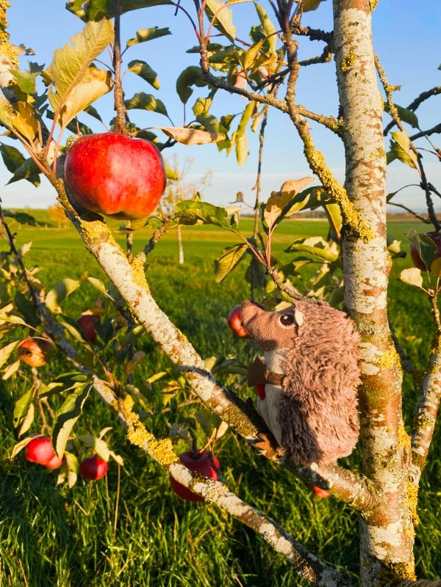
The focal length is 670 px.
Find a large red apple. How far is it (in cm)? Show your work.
Position in the image: (115, 174)
Opposite edges: (65, 160), (164, 189)
Span in pixels = √((164 − 65)² + (189 − 160)²) = 103 px
Actual span ≈ 8.1 cm
Distance = focal length × actual span ÷ span in pixels = 670 × 8.1 ÷ 103 = 52.7 cm
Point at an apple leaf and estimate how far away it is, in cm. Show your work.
Position in the image: (79, 71)
Opposite edges: (59, 123), (103, 18)
Span in pixels = √((103 − 59)² + (123 − 18)²) = 114 px
Actual span ≈ 8.2 cm
Distance = focal length × actual span ÷ span in pixels = 670 × 8.2 ÷ 114 = 48.2 cm
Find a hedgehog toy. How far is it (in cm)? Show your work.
Position in the image: (306, 378)
Opposite edges: (290, 305), (325, 462)
Span in pixels = √((325 − 290)² + (462 − 305)²) = 161 px
Actual span ≈ 12.0 cm
Distance = focal length × actual span ÷ span in pixels = 670 × 12.0 ÷ 161 = 49.9 cm
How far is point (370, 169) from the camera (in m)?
0.508
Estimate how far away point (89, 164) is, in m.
0.510
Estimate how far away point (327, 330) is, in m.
0.498
